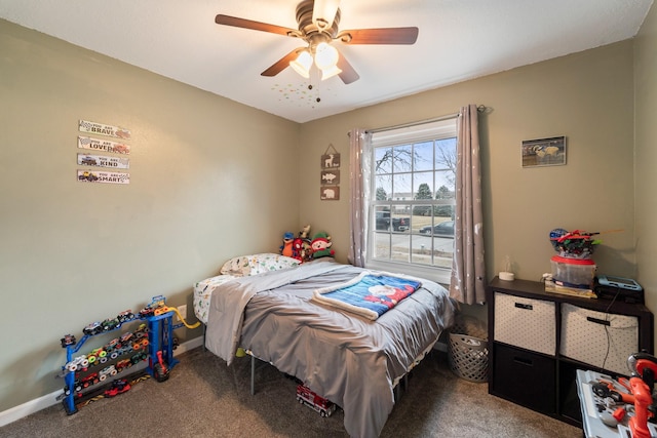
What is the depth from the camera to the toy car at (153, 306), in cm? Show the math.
Edges: (162, 295), (141, 318)
Physical size across the view ≈ 26.1 cm
Apparent size = √((162 − 141)² + (318 − 295)²) = 31 px
Focal length ≈ 270 px
Depth = focal length × physical size ÷ apparent size = 270 × 26.1 ÷ 31 = 227.3 cm
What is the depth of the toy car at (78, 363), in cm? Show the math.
Edges: (64, 366), (89, 361)
Physical size across the view ≈ 16.8 cm
Apparent size = √((89 − 64)² + (366 − 361)²) = 25 px
Depth = focal length × physical size ÷ apparent size = 270 × 16.8 ÷ 25 = 181.4 cm
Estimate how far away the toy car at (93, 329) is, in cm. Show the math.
Edges: (82, 331), (101, 324)
Physical size across the view ≈ 14.4 cm
Apparent size = √((101 − 82)² + (331 − 324)²) = 20 px
Depth = focal length × physical size ÷ apparent size = 270 × 14.4 ÷ 20 = 194.4 cm
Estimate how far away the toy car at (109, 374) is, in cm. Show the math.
Edges: (98, 379), (118, 370)
Physical size across the view ≈ 15.5 cm
Apparent size = √((118 − 98)² + (379 − 370)²) = 22 px
Depth = focal length × physical size ÷ apparent size = 270 × 15.5 ÷ 22 = 190.2 cm
